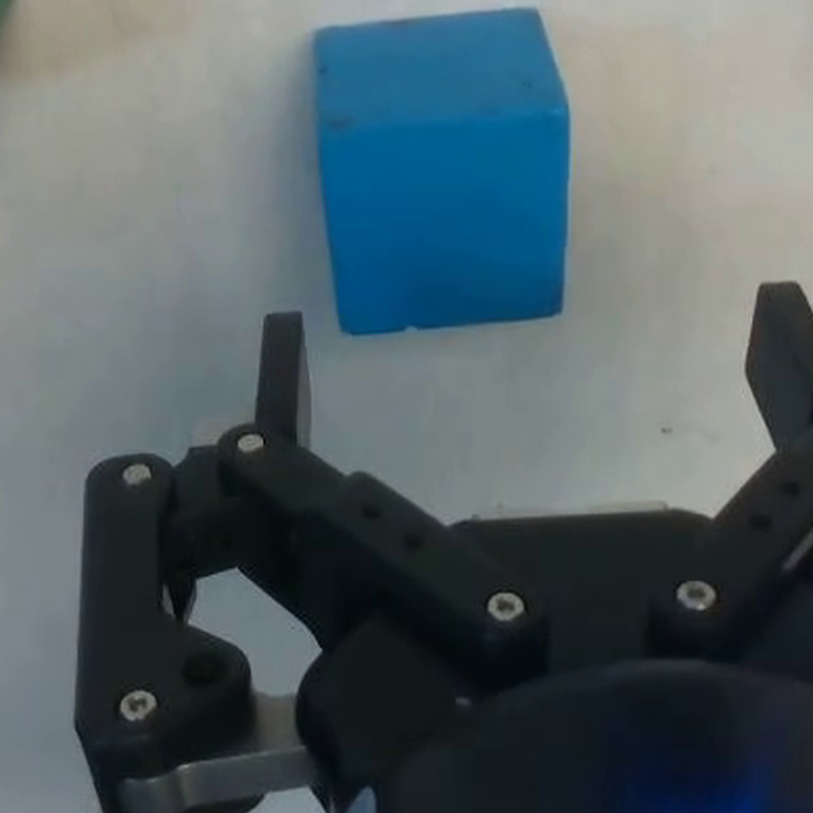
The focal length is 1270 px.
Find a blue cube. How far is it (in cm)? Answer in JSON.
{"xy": [444, 168], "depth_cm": 25.2}
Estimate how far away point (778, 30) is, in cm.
28.9
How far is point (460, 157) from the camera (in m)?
0.250
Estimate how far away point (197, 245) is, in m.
0.318
